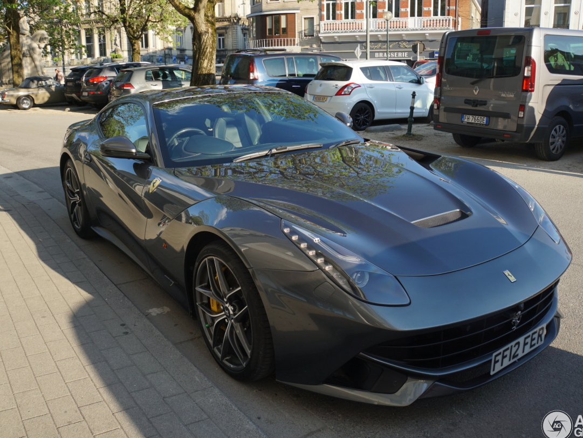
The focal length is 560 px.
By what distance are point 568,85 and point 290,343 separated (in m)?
8.45

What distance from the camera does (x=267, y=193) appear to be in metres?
3.10

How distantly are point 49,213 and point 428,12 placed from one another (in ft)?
155

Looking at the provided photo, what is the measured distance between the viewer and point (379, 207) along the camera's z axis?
116 inches

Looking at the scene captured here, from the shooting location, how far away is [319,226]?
2720 millimetres

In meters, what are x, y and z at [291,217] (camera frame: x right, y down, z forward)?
(0.00, -0.01, 2.79)

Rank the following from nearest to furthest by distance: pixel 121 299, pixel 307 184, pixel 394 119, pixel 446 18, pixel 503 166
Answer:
pixel 307 184 < pixel 121 299 < pixel 503 166 < pixel 394 119 < pixel 446 18

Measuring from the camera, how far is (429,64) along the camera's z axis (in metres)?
20.6

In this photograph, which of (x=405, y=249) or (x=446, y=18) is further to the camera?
(x=446, y=18)

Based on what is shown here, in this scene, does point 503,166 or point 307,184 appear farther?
point 503,166

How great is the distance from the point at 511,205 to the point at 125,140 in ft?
8.21

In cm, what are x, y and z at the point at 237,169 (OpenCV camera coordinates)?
(-34, -31, 354)

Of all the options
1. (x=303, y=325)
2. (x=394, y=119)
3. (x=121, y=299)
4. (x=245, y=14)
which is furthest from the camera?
(x=245, y=14)

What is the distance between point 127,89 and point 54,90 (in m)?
8.68

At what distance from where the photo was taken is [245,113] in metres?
4.15

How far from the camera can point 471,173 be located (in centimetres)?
369

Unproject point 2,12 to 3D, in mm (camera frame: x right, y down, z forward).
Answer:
(-15277, -10937, 29385)

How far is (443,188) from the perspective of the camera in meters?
3.32

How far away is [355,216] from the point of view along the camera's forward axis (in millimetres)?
2828

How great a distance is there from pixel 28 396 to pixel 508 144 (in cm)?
1048

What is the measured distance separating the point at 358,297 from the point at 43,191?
651cm

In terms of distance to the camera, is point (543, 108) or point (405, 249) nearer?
point (405, 249)

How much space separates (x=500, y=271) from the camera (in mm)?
2605
